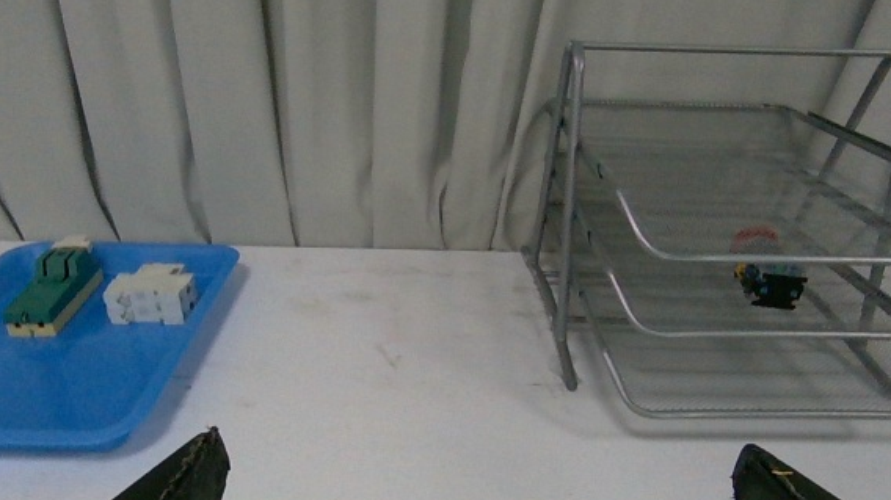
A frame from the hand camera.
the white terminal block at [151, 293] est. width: 3.3 inches
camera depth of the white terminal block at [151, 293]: 23.1 inches
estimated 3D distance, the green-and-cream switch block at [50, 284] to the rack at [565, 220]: 19.5 inches
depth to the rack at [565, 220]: 21.4 inches
